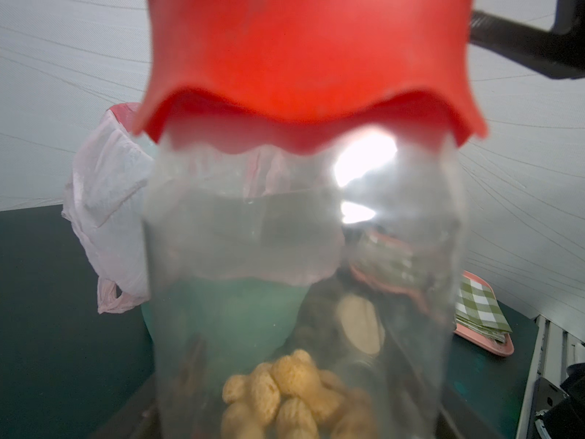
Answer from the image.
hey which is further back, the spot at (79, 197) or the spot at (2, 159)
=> The spot at (2, 159).
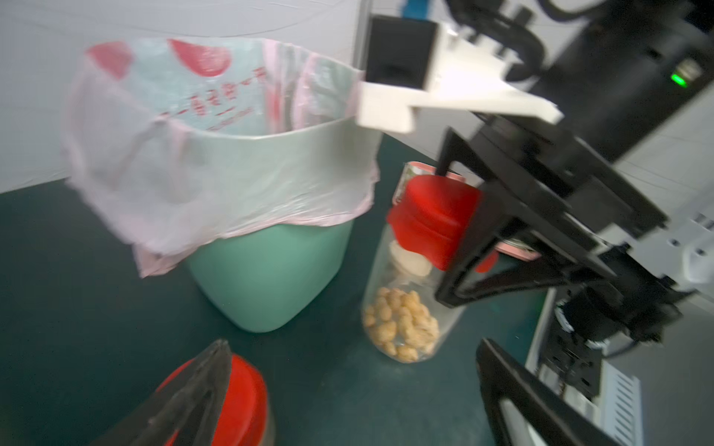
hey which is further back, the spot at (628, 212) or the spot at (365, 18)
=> The spot at (365, 18).
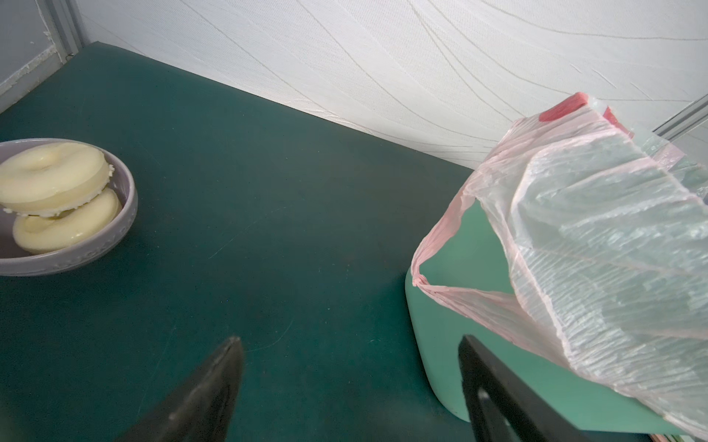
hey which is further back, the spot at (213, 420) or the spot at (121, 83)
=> The spot at (121, 83).
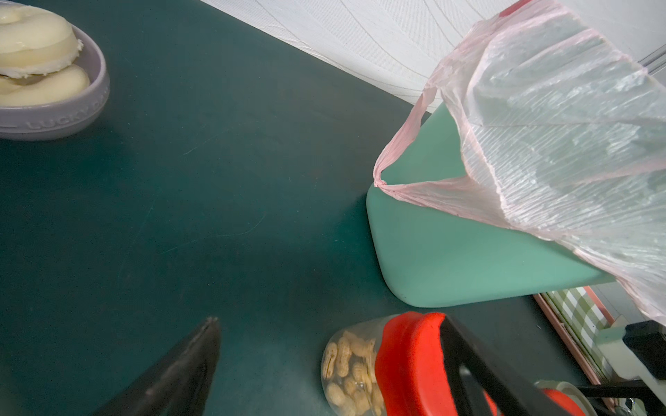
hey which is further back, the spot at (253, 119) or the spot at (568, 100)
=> The spot at (253, 119).
